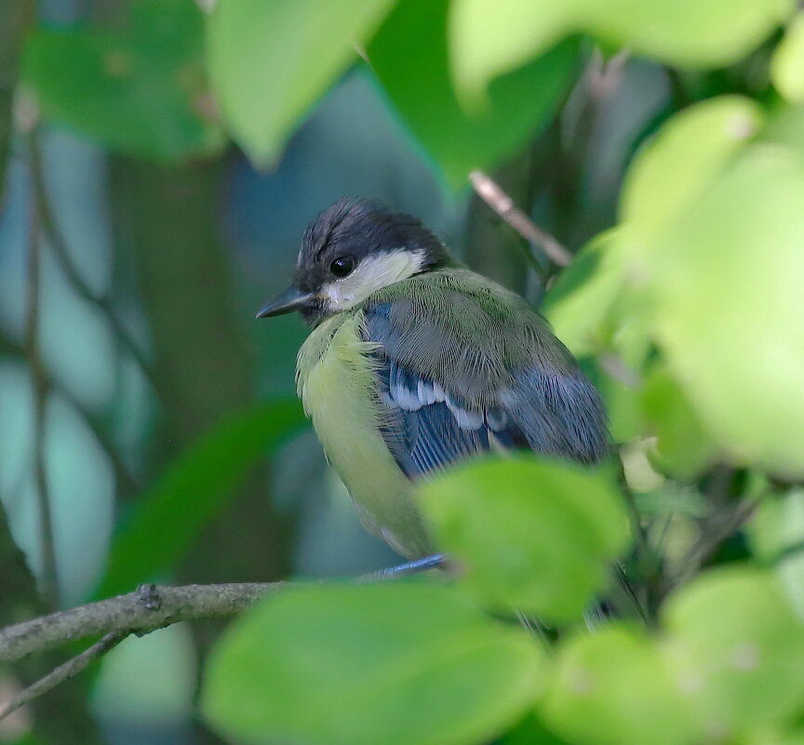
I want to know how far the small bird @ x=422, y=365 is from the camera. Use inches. It's about 15 in away.
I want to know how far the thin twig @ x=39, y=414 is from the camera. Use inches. It's about 18 in away.
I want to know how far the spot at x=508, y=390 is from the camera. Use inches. It's about 14 in away.
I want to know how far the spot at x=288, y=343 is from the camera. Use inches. It's about 21 in away.
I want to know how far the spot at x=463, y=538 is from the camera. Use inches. It's about 8 in away.
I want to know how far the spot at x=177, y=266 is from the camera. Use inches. It's about 20 in away.
